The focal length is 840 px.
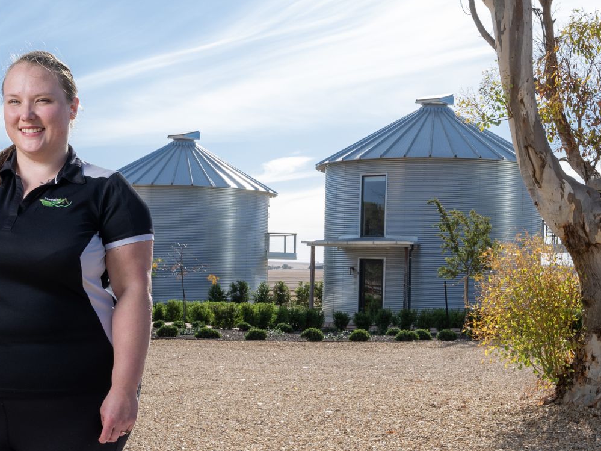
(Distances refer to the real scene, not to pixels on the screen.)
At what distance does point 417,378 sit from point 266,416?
12.0ft

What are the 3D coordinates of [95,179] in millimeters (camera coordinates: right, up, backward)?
(-607, 137, -2456)

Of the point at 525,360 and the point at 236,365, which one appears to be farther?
the point at 236,365

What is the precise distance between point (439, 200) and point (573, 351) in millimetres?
17810

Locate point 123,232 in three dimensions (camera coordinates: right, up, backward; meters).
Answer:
(-0.51, -0.02, -2.40)

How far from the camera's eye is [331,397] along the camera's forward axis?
29.4 feet

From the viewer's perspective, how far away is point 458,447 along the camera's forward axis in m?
6.36

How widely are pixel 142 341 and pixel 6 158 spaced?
73 cm

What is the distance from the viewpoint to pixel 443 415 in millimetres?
7631

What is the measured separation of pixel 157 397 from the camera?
29.8 ft

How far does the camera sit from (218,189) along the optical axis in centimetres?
3042

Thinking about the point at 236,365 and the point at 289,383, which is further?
the point at 236,365

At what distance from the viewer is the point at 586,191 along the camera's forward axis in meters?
7.25

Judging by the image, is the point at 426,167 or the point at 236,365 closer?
the point at 236,365

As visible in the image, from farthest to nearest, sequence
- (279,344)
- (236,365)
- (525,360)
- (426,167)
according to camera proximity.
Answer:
(426,167)
(279,344)
(236,365)
(525,360)

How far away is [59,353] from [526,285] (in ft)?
20.8

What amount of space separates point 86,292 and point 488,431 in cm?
524

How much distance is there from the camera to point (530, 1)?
24.7ft

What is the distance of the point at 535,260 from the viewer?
27.0 feet

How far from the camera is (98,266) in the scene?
2381 mm

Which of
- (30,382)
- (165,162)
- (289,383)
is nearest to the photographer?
(30,382)

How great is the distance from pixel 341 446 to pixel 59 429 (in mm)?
4383

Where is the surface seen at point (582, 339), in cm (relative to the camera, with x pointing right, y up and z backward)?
(246, -100, -746)
